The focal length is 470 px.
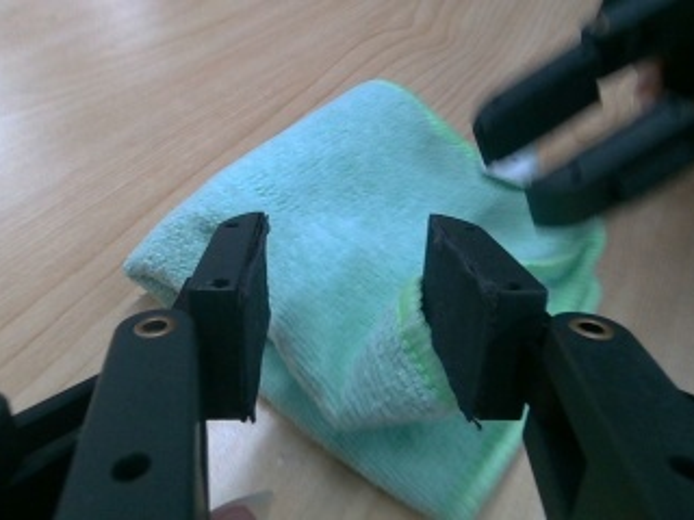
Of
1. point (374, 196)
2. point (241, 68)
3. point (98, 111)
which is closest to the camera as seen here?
point (374, 196)

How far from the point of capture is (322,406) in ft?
0.422

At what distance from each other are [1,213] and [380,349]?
0.155m

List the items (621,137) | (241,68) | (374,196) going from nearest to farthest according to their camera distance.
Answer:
1. (621,137)
2. (374,196)
3. (241,68)

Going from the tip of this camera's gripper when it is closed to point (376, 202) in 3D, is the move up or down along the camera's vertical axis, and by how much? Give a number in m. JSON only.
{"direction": "up", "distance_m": 0.023}

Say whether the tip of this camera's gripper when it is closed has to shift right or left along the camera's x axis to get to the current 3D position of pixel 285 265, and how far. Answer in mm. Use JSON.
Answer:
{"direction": "left", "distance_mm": 22}

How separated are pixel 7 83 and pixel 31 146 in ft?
0.172

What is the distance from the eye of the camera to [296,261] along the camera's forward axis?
0.145 metres

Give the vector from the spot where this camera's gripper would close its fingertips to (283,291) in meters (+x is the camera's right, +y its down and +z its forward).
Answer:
(-0.022, 0.007, 0.026)

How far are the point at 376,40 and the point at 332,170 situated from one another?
151mm

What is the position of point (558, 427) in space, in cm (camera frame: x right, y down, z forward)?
(3.0, 2.4, 7.0)

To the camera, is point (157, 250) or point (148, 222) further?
point (148, 222)

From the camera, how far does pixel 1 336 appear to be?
141 mm

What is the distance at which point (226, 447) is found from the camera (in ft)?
0.430

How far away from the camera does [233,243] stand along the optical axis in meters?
0.091

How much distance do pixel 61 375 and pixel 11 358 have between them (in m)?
0.017

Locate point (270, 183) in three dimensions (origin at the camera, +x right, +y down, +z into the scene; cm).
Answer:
(-2.6, -2.6, 15.9)

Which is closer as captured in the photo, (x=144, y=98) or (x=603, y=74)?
(x=603, y=74)

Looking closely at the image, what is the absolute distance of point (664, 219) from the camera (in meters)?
0.213

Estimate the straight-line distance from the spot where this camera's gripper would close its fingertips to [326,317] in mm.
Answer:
31

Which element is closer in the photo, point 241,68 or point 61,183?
point 61,183

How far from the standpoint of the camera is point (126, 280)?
0.521ft

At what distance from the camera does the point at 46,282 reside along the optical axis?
154 mm

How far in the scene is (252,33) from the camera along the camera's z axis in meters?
0.269

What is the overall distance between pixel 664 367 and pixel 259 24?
26.2 centimetres

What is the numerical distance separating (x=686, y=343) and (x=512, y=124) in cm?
10.2

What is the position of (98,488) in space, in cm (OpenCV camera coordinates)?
(-2.4, 2.2, 4.4)
